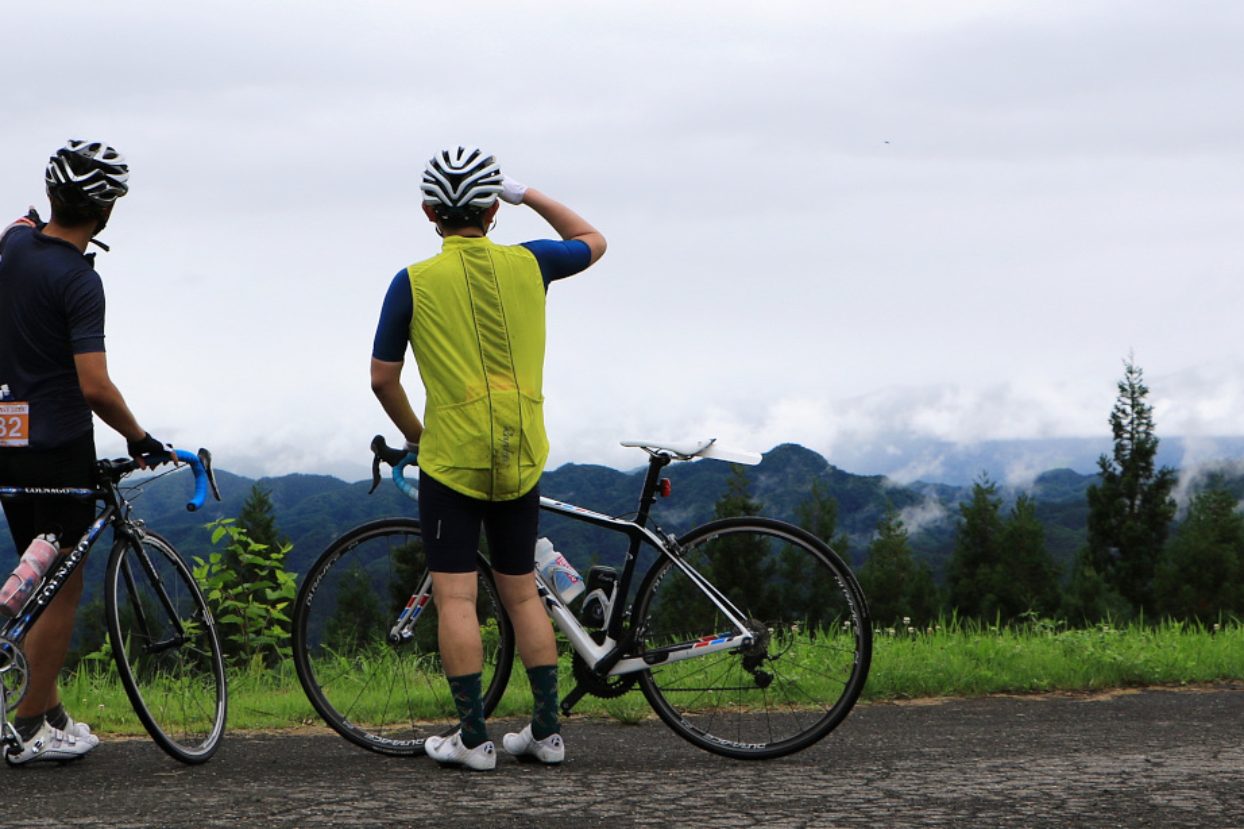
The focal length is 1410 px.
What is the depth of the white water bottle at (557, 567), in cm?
569.9
